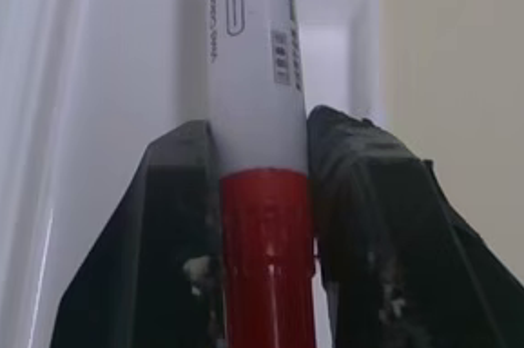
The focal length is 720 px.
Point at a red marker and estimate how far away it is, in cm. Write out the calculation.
Pixel: (254, 55)
Edges: (209, 82), (300, 75)
Size in the image = √((300 - 209)² + (82 - 75)²) = 91 px
Real size ≈ 1.3 cm
Depth = focal length × real size / size in the image = 720 × 1.3 / 91 = 10.3 cm
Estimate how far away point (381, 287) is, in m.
0.066
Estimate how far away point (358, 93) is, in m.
0.186
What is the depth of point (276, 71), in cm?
10.2
